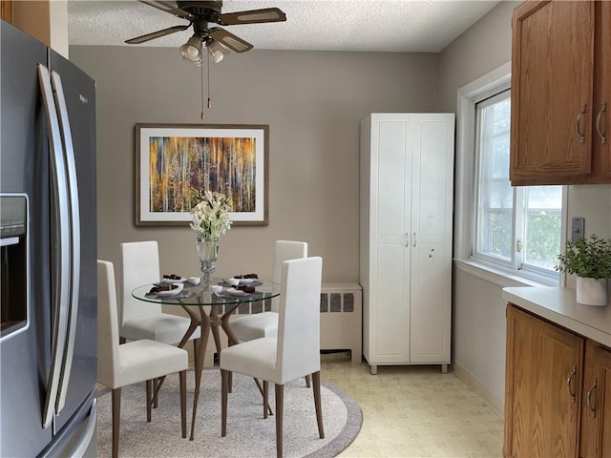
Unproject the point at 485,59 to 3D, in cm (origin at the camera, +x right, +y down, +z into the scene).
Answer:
(123, -116, 350)

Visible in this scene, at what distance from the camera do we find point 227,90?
4.41 meters

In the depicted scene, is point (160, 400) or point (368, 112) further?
point (368, 112)

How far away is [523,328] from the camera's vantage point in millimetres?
2051

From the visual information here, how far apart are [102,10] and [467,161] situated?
9.27ft

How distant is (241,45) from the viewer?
9.81 feet

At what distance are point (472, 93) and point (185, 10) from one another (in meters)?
2.08

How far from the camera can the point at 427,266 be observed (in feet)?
13.3

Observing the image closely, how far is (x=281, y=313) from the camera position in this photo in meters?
2.71

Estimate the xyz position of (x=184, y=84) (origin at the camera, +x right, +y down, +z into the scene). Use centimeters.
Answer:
(-104, -124, 439)

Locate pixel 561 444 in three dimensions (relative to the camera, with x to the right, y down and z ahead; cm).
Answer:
(89, 75, 177)

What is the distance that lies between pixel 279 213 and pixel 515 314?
8.77 ft

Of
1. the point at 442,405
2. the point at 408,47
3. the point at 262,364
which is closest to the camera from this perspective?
the point at 262,364

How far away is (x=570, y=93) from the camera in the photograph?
75.3 inches

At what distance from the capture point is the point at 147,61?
4.35 m

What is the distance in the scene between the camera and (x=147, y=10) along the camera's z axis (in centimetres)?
344

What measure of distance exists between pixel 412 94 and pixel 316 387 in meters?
2.78

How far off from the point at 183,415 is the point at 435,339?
2.09 meters

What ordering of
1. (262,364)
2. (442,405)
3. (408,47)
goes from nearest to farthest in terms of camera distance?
(262,364) → (442,405) → (408,47)

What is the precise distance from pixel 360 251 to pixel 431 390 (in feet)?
4.36

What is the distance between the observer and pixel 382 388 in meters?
3.76

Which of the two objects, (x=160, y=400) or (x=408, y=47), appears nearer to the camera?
(x=160, y=400)
